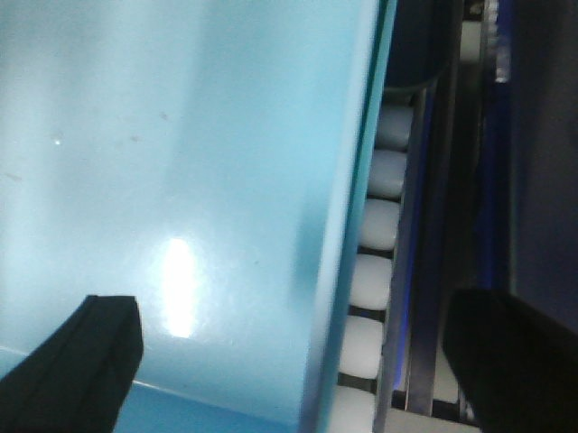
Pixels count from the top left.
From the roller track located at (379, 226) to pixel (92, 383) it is twenty centimetres.
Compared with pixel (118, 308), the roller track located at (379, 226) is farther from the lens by sixteen centimetres.
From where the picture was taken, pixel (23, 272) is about twenty-two centimetres away.
